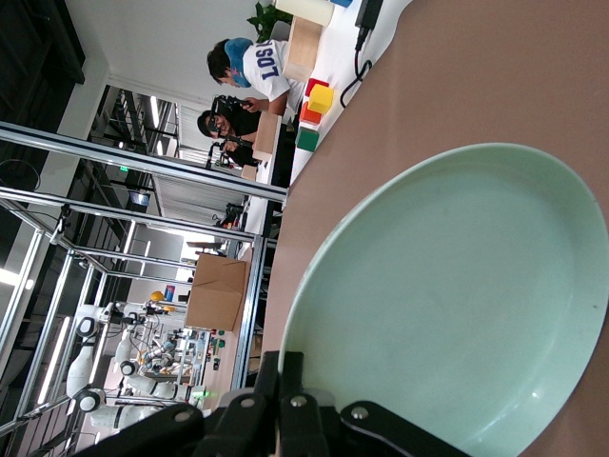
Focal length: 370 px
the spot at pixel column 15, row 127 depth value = 986mm
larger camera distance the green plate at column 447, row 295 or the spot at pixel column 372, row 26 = the spot at pixel column 372, row 26
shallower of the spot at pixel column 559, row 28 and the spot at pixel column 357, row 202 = the spot at pixel column 559, row 28
